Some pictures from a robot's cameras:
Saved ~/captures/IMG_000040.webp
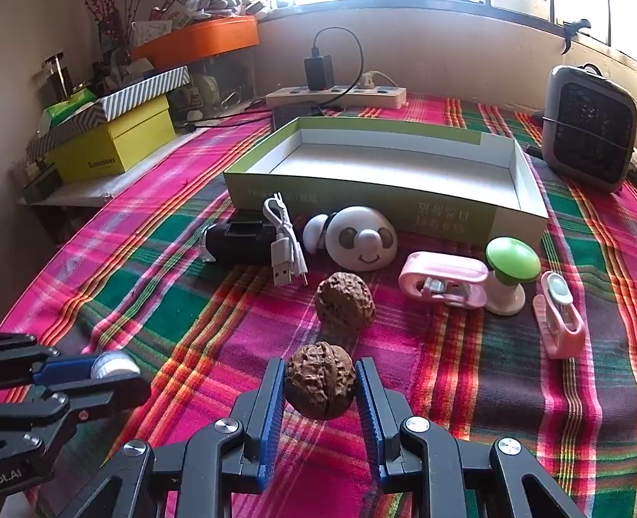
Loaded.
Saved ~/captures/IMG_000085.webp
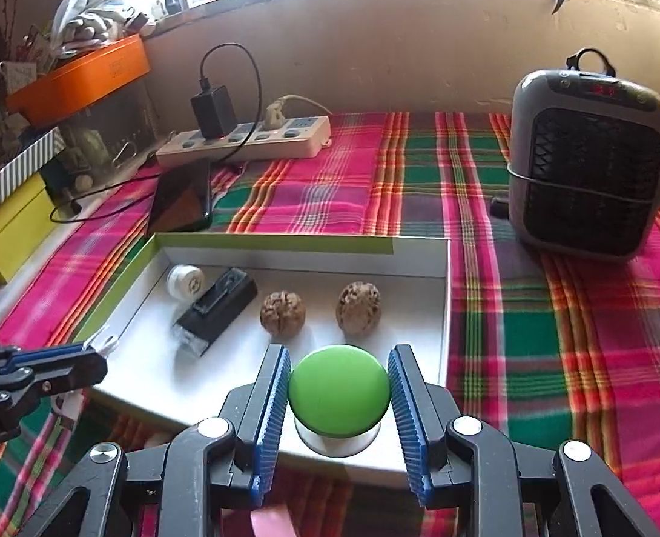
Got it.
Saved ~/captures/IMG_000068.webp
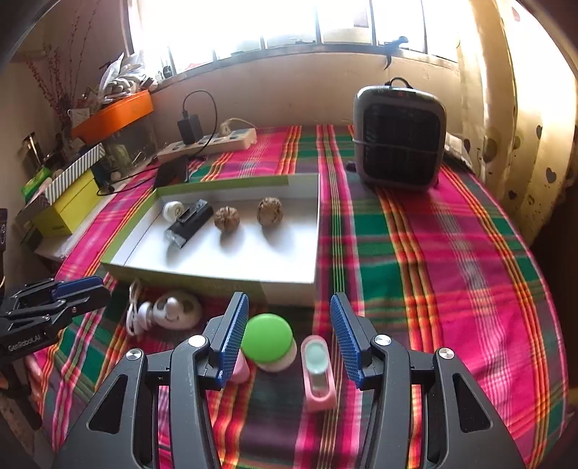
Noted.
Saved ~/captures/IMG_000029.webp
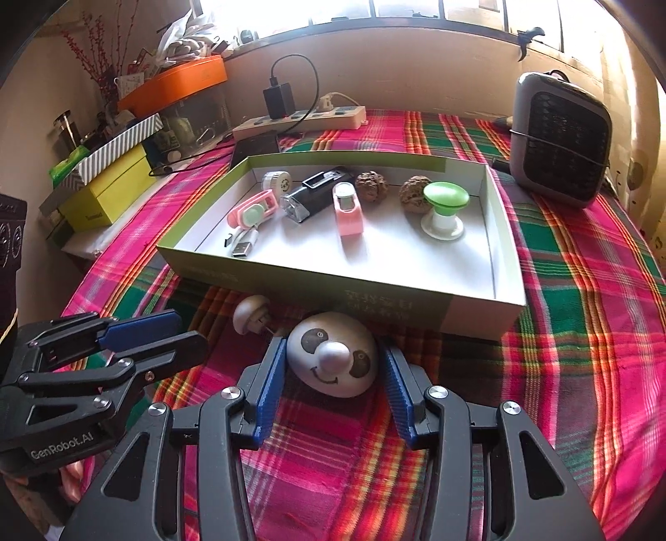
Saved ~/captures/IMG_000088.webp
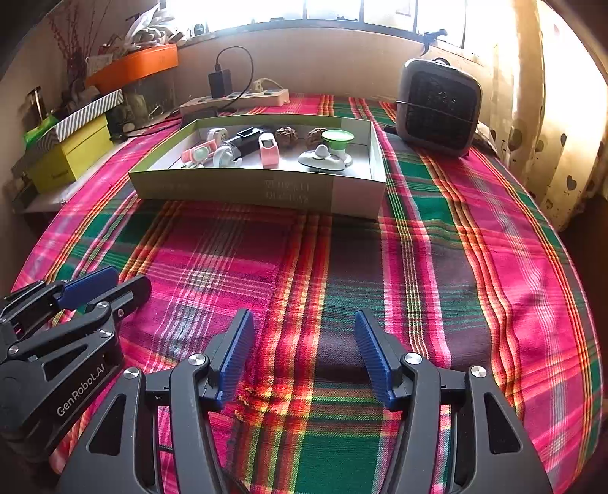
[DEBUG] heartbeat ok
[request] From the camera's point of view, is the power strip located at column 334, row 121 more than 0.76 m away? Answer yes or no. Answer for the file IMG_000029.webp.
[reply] No.
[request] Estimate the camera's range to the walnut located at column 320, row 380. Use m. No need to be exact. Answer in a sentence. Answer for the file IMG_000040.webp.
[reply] The walnut located at column 320, row 380 appears at a camera distance of 0.10 m.
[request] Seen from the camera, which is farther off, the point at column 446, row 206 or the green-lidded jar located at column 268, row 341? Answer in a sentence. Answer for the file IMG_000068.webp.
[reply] Looking at the point at column 446, row 206 and the green-lidded jar located at column 268, row 341, the one further back is the point at column 446, row 206.
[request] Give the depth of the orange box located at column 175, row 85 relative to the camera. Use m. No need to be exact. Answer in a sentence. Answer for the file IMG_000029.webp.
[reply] The z-distance from the camera to the orange box located at column 175, row 85 is 0.33 m.
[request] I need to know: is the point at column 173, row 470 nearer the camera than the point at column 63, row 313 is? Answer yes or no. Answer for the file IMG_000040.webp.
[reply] Yes.
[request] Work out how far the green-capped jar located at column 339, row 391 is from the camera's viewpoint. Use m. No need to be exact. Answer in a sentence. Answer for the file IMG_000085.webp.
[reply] The camera is separated from the green-capped jar located at column 339, row 391 by 0.11 m.
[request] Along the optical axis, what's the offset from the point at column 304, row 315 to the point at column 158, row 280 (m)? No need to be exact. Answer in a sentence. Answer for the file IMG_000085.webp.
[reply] Along the optical axis, the point at column 158, row 280 lies beyond the point at column 304, row 315 by 0.07 m.
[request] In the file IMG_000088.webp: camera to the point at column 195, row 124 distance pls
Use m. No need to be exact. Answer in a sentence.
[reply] Measured from the camera, the point at column 195, row 124 is 0.27 m away.
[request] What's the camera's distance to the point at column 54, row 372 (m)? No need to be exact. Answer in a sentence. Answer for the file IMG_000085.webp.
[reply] The picture puts the point at column 54, row 372 at a depth of 0.14 m.
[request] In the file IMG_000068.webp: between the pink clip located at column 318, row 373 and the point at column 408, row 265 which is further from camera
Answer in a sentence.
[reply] For the pink clip located at column 318, row 373 versus the point at column 408, row 265, the deeper object is the point at column 408, row 265.
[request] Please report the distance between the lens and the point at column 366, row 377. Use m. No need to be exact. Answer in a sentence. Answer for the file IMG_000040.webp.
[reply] The distance between the camera and the point at column 366, row 377 comes out to 0.10 m.
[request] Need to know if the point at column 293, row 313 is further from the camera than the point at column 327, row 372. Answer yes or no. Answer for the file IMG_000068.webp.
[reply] Yes.
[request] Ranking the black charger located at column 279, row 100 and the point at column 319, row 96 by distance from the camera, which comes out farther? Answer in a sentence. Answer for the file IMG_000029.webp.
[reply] Of the black charger located at column 279, row 100 and the point at column 319, row 96, the one farther from the camera is the point at column 319, row 96.
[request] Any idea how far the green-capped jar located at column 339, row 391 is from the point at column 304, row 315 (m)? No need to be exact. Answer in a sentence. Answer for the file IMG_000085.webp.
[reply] Measured point to point, the green-capped jar located at column 339, row 391 and the point at column 304, row 315 are 0.13 m apart.
